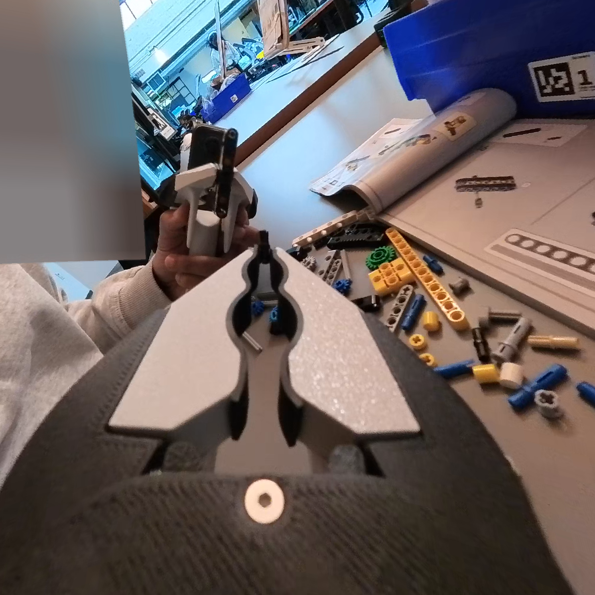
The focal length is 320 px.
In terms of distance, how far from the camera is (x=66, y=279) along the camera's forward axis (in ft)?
10.57

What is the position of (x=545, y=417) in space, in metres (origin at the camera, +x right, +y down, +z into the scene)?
(0.091, 0.044, 0.134)

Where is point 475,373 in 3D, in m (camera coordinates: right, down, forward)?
(0.076, 0.032, 0.150)

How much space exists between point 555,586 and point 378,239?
0.22 metres

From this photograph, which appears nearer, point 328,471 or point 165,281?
point 328,471

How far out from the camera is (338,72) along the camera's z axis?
74.8 cm

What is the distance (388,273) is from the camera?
221 millimetres

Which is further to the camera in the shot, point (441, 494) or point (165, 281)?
point (165, 281)

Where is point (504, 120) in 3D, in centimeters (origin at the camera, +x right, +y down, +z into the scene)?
(15.5, -13.5, 25.3)

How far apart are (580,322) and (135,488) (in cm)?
16.9

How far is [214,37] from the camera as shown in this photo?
4.63 meters

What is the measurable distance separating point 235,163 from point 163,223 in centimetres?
55.9

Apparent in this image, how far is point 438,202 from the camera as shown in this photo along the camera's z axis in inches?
9.28

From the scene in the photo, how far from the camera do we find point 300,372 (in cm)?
7.8

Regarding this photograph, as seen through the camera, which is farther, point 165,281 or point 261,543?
point 165,281

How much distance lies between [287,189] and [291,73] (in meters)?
1.02

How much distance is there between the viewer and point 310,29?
369.3 cm

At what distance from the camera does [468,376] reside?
0.16 meters

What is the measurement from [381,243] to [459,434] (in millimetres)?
196

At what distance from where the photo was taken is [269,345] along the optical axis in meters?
0.25

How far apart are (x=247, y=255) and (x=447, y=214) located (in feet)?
0.53
